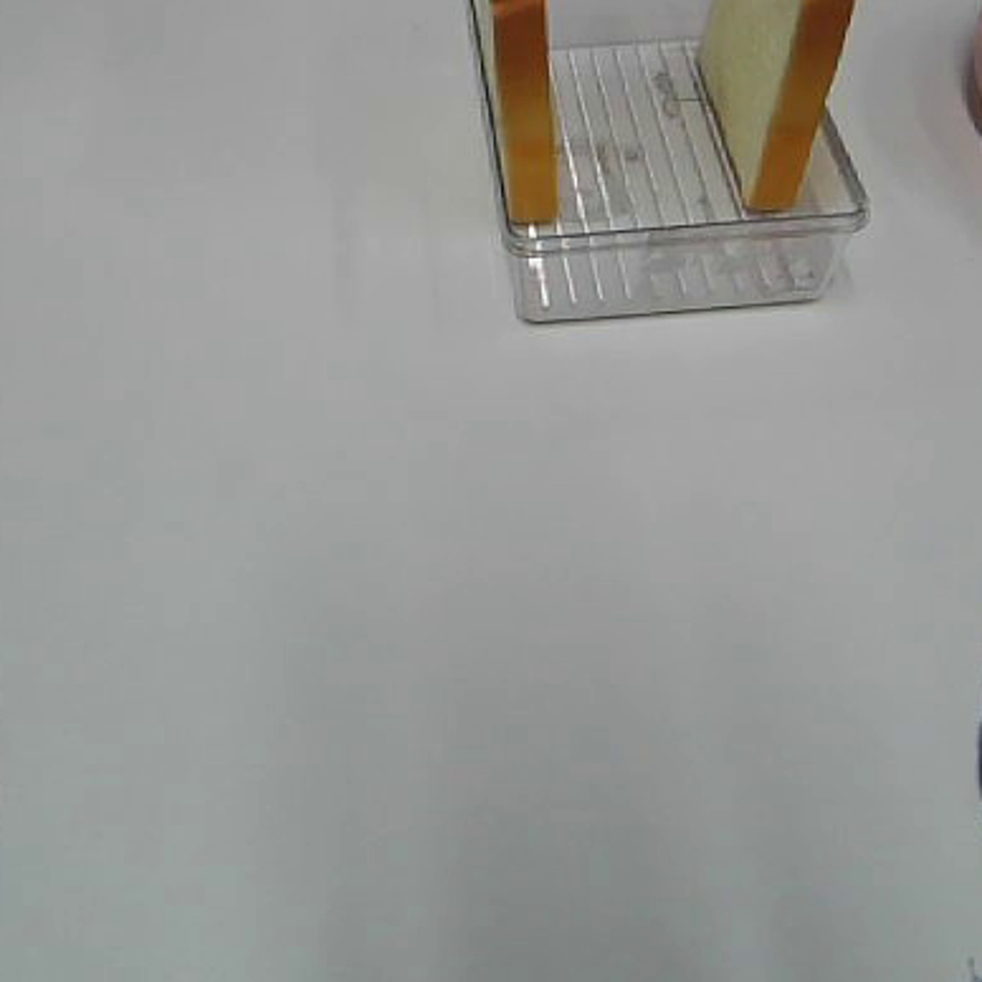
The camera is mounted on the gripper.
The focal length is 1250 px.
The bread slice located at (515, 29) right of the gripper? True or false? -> true
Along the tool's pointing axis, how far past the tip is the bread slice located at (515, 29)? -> approximately 36 centimetres
